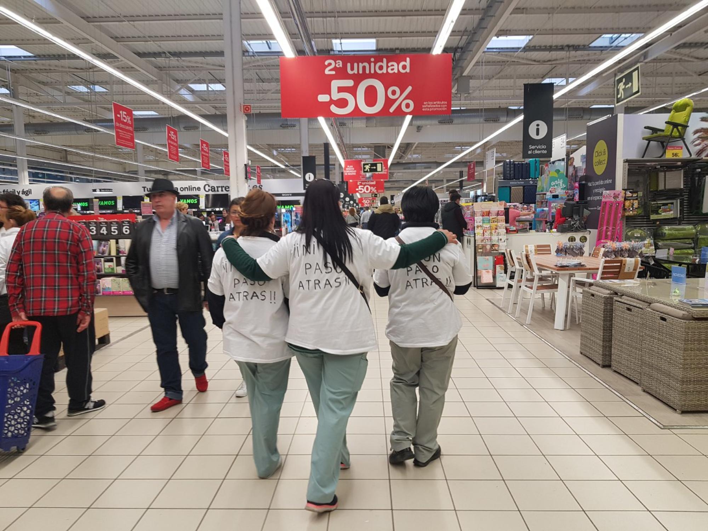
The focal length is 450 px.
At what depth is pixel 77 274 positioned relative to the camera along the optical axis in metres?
3.18

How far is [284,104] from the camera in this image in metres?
5.41

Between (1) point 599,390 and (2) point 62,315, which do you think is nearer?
(2) point 62,315

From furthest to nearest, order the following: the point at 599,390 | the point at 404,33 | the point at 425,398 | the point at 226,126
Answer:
1. the point at 226,126
2. the point at 404,33
3. the point at 599,390
4. the point at 425,398

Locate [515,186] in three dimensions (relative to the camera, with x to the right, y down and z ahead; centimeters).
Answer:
(367, -181, 1019)

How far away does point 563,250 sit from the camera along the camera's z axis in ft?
21.7

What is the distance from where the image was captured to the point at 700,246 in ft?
21.1

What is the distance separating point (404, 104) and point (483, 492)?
4266 mm

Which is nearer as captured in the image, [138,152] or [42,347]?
[42,347]

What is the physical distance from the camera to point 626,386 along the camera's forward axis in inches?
146

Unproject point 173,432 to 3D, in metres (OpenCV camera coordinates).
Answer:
(-1.24, 1.15, 3.07)

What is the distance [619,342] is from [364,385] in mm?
2245

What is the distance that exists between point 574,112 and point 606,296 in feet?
48.4

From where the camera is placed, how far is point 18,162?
1611 centimetres

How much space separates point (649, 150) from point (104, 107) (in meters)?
16.7

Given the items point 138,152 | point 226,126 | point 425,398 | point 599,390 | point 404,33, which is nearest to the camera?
point 425,398

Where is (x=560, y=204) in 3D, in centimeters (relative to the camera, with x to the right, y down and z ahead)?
(401, -118, 866)

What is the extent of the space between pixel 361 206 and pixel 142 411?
98.7ft

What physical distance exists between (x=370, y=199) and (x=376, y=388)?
26049 mm

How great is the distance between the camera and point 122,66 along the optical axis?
12.1 meters

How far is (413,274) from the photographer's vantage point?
7.97 ft

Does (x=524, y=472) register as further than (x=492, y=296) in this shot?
No

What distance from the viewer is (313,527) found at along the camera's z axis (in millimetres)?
2100
